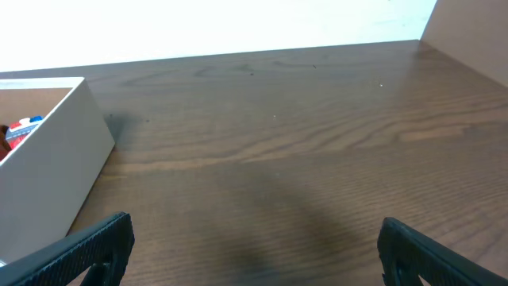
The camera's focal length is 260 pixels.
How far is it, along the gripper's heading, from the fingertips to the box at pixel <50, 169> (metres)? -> About 0.127 m.
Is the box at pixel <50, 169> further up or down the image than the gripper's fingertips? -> Up.
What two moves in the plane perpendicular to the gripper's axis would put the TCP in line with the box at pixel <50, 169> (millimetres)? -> 183 mm to the left; 48 mm down.
